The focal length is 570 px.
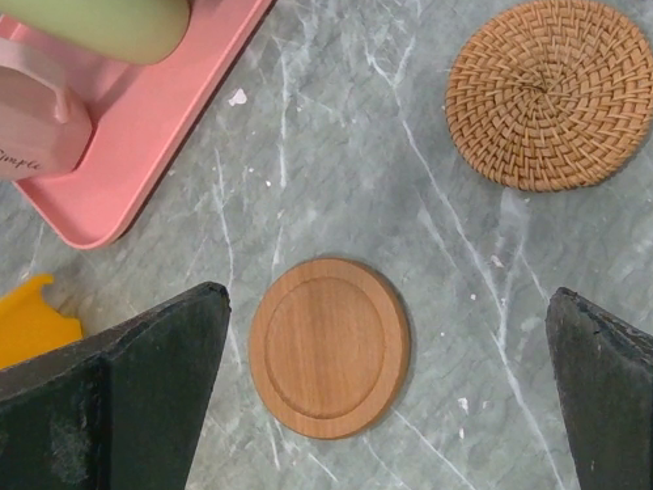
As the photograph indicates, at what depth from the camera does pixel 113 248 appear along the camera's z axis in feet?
1.26

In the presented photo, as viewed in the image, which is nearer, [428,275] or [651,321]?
[651,321]

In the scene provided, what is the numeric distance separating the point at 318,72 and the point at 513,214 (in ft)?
0.47

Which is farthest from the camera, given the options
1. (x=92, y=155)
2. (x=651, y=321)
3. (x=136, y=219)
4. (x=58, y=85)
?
(x=92, y=155)

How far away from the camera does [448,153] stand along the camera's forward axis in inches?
10.98

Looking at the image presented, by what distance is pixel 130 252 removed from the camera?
14.81 inches

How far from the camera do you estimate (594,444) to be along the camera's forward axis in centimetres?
10.4

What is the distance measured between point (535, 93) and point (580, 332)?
174 mm

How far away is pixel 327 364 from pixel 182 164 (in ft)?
0.53

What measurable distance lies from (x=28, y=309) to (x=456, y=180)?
0.842ft

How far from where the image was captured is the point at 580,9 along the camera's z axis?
0.25m

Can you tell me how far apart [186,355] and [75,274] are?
0.985 feet

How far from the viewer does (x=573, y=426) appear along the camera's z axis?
119mm

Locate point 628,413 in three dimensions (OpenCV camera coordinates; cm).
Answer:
(5.0, 2.8, 8.7)

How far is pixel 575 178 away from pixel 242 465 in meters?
0.22

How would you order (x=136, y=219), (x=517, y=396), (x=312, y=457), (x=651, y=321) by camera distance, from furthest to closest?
1. (x=136, y=219)
2. (x=312, y=457)
3. (x=517, y=396)
4. (x=651, y=321)

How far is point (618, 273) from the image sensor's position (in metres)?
0.23

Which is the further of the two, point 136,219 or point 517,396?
point 136,219

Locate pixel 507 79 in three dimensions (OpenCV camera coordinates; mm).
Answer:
(88, -81, 264)

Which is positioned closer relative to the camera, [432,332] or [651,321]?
[651,321]

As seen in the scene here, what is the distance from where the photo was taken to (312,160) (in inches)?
12.57

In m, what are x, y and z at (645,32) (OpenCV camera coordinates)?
(0.147, -0.098, 0.239)

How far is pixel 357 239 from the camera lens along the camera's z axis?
297 mm
